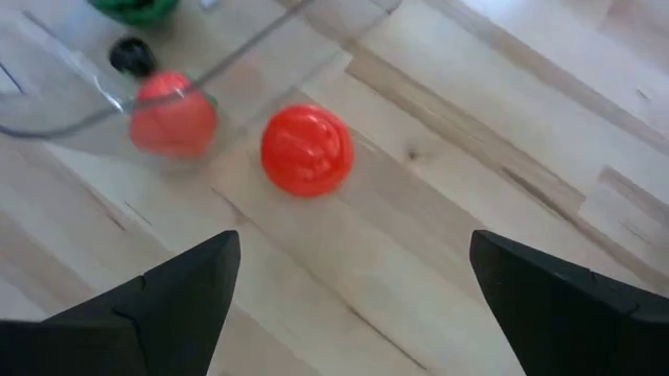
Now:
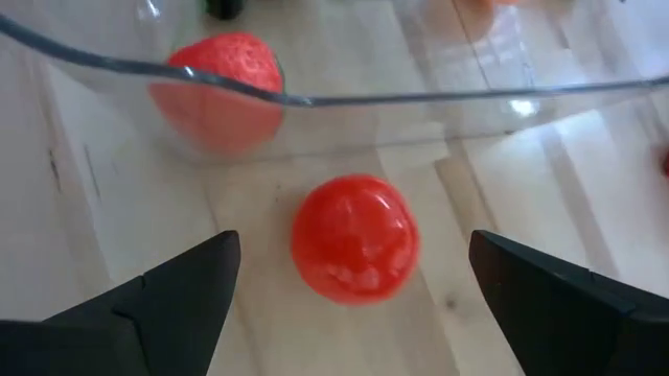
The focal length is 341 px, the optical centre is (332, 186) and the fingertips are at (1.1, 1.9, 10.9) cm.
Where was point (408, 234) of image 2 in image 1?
[333, 126]
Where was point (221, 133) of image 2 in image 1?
[185, 140]
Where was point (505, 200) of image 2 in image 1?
[414, 60]
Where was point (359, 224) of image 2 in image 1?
[297, 140]
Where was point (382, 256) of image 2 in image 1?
[322, 150]
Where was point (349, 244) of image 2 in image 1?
[298, 155]
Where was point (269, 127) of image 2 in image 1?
[210, 118]
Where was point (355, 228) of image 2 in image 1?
[296, 143]
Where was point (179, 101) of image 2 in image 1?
[147, 133]
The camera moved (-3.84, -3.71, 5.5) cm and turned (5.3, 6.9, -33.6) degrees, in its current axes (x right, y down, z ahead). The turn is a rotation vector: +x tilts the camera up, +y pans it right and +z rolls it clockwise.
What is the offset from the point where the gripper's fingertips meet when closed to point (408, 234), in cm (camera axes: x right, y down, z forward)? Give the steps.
Same point in image 1: (333, 126)
Lens distortion: small
With the camera's turn undone = (333, 126) rotated by (-5.3, -6.9, 33.6) degrees = (318, 155)
Disparity in x = 318 - 408 = -90 px
Pixels from centre = 318 - 332 = -14 px
Depth = (focal length * move right - pixels from centre * move ahead) / disparity = (341 * (-3.84) - (-14) * 5.5) / (-90) = (-1309.44 - (-77)) / (-90) = -1232.44 / (-90) = 13.7 cm
Right of the camera = (x - centre x) * depth / focal length = (408 - 332) * 13.7 / 341 = 3.1 cm
Down from the camera = (y - centre y) * depth / focal length = (234 - 186) * 13.7 / 341 = 1.9 cm
From the fingertips = (right, down, depth) - fingertips = (3.1, 1.9, 13.7) - (1.1, 1.9, 10.9) = (2.0, 0.0, 2.8) cm
Would closing now pinch that exact spot? no
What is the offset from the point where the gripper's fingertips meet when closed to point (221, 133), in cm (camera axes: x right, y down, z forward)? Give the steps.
Same point in image 1: (185, 140)
Lens distortion: small
With the camera's turn undone = (185, 140) rotated by (-5.3, -6.9, 33.6) degrees = (183, 81)
Disparity in y = 81 - 133 = -52 px
Pixels from centre = 81 - 186 = -105 px
Depth = (focal length * move down - pixels from centre * move ahead) / disparity = (341 * (-3.71) - (-105) * 5.5) / (-52) = (-1265.11 - (-577.5)) / (-52) = -687.61 / (-52) = 13.2 cm
Right of the camera = (x - centre x) * depth / focal length = (221 - 332) * 13.2 / 341 = -4.3 cm
Down from the camera = (y - centre y) * depth / focal length = (133 - 186) * 13.2 / 341 = -2.1 cm
From the fingertips = (right, down, depth) - fingertips = (-4.3, -2.1, 13.2) - (1.1, 1.9, 10.9) = (-5.4, -4.0, 2.3) cm
Would closing now pinch that exact spot? no
